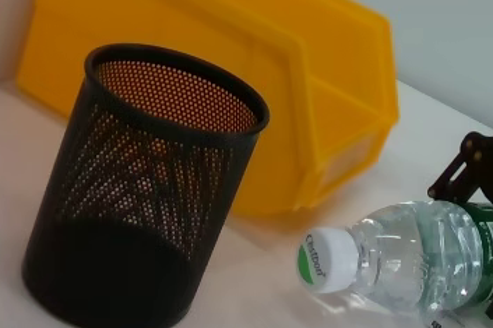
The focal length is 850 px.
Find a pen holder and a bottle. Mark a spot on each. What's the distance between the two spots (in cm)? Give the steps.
Pen holder: at (141, 189), depth ≈ 35.0 cm
Bottle: at (414, 257), depth ≈ 44.3 cm
Gap across the image ≈ 12.7 cm
Depth gap = 44.3 - 35.0 = 9.3 cm
Total distance = √(gap across the image² + depth gap²) = √(12.7² + 9.3²) = 15.7 cm
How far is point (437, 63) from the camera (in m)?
0.894
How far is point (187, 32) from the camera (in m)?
0.476
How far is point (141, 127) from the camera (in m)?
0.336
